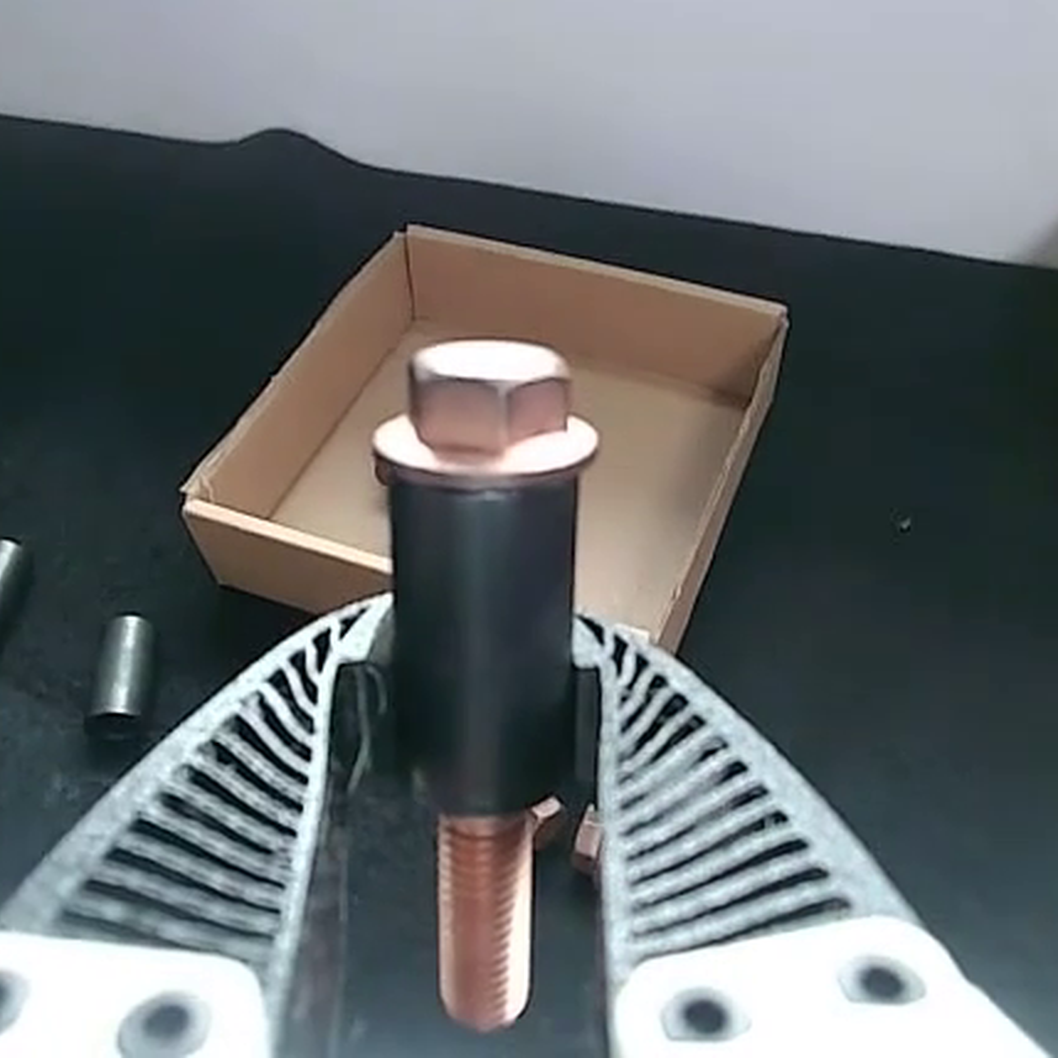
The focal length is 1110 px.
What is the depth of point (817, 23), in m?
0.449
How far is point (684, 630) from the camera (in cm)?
35.7
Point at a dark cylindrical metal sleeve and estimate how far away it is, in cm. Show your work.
Location: (484, 558)
Edges: (395, 648), (570, 645)
Apparent size = sqrt((570 - 395)**2 + (648 - 645)**2) = 175 px
Real size ~ 1.9 cm
Depth = focal length * real size / apparent size = 1110 * 1.9 / 175 = 12.1 cm
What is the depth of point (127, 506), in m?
0.403
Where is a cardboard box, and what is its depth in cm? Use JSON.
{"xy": [672, 361], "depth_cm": 42.6}
